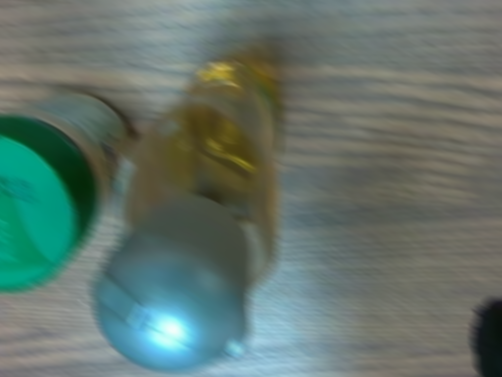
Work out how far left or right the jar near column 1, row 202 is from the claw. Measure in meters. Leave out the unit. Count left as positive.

0.091

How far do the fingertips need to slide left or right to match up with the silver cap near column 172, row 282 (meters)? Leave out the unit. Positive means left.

0.013

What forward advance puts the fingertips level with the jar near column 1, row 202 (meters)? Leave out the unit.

0.079

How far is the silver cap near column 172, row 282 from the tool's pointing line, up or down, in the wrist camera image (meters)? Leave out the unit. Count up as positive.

0.012

